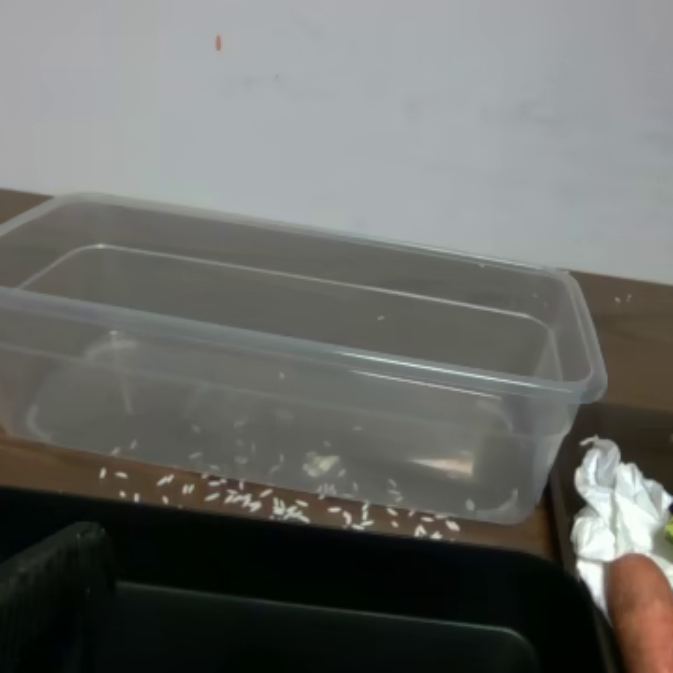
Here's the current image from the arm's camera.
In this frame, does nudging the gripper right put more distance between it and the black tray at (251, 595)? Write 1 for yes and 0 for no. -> 1
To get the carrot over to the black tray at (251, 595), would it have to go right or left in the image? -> left
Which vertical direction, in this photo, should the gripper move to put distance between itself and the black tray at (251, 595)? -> up
